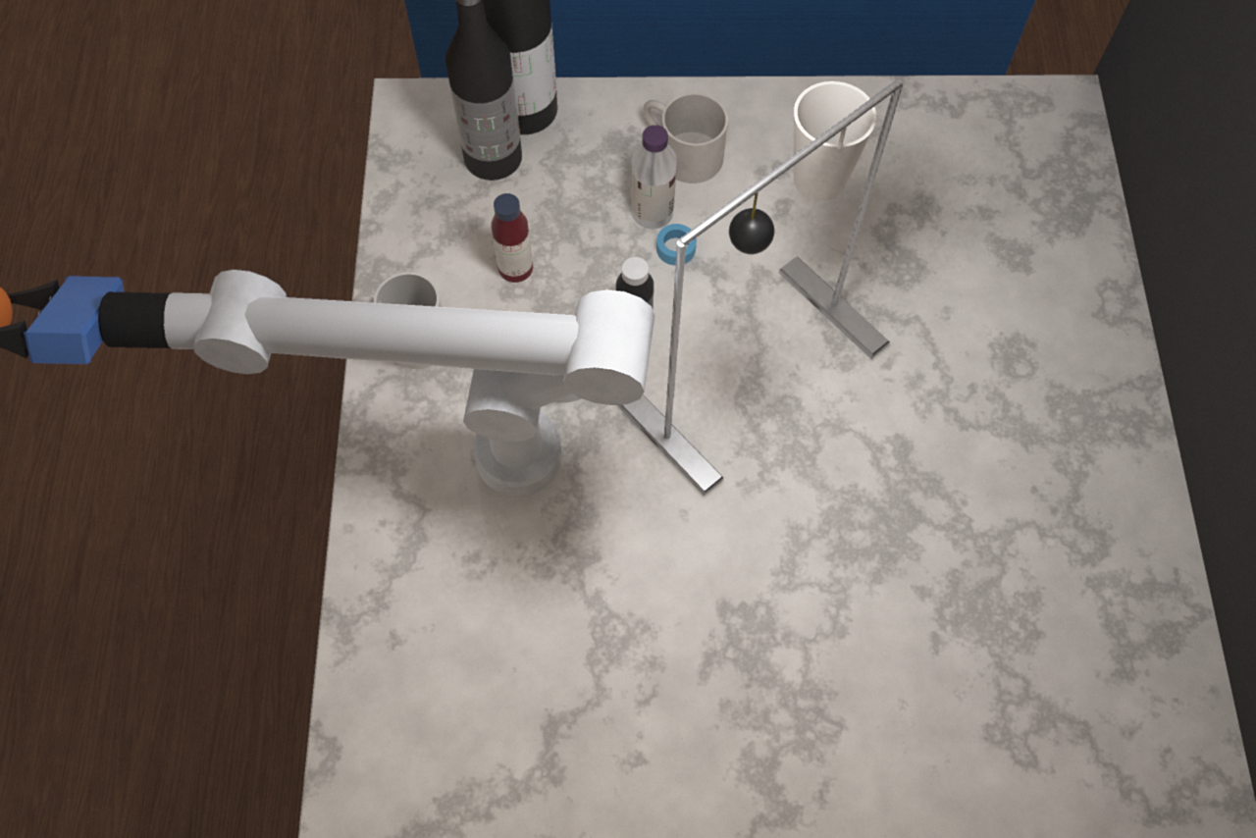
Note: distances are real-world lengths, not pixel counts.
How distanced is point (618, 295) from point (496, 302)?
15.83 inches

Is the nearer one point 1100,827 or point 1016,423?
point 1100,827

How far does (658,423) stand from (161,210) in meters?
1.565

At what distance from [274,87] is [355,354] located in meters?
1.680

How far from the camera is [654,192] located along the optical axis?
1508 millimetres

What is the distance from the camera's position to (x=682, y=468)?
1.424 m

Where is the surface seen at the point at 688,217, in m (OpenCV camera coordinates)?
(0.076, -0.255, 1.586)

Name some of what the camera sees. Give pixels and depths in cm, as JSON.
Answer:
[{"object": "bottle", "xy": [511, 239], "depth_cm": 145.9}, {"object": "ball", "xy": [752, 232], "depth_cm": 114.8}]

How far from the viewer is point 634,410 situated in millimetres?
1455

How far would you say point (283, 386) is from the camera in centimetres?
240.1

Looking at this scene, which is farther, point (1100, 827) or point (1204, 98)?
point (1204, 98)

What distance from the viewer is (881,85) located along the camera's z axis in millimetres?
1678

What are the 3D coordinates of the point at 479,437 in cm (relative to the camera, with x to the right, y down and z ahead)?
(-16.8, 2.1, 141.4)

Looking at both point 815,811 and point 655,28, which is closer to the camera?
point 815,811

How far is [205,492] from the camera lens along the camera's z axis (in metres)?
2.306

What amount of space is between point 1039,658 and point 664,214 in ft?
2.235

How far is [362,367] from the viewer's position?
4.894ft

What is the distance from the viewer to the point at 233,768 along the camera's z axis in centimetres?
209.2
